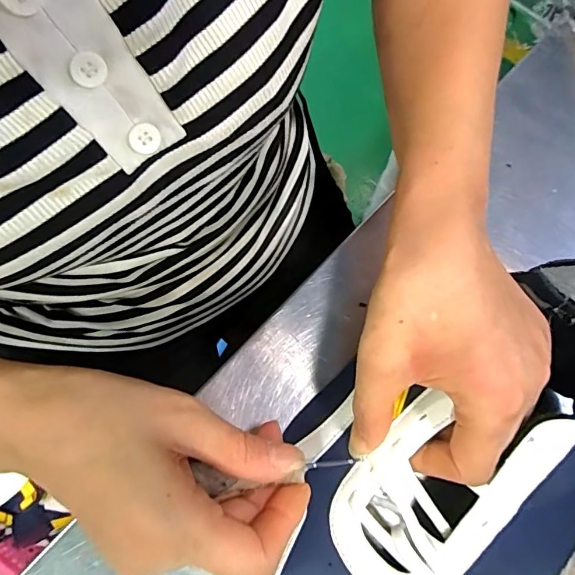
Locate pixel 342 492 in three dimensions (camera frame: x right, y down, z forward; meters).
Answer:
(0.027, 0.101, 0.235)

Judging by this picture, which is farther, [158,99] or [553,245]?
[553,245]

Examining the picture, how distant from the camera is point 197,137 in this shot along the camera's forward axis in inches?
6.75

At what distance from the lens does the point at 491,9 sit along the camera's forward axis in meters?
0.232

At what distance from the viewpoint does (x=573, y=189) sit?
0.337m

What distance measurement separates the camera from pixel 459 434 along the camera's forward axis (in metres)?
0.199

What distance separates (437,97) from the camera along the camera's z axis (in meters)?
0.217

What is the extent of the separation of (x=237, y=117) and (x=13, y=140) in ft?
0.258

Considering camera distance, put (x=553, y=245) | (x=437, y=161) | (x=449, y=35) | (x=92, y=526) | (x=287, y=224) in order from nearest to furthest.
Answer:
1. (x=92, y=526)
2. (x=437, y=161)
3. (x=449, y=35)
4. (x=553, y=245)
5. (x=287, y=224)

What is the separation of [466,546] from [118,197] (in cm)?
21.4

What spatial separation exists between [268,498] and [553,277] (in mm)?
180

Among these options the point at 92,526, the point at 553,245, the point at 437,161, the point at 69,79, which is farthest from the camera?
the point at 553,245

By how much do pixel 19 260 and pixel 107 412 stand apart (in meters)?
0.067

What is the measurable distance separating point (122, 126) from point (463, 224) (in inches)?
5.70

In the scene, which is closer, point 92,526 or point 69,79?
point 69,79

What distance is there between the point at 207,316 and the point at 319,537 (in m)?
0.203

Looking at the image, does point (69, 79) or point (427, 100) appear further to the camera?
point (427, 100)

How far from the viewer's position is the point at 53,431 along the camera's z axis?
0.602 feet

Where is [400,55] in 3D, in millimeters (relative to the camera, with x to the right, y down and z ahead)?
(62, -128, 242)

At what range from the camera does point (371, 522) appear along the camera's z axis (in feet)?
0.738

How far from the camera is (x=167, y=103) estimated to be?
6.29 inches

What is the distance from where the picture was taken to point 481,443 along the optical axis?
0.190 metres

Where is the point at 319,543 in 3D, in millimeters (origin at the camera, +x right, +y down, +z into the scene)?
(15, 123, 230)
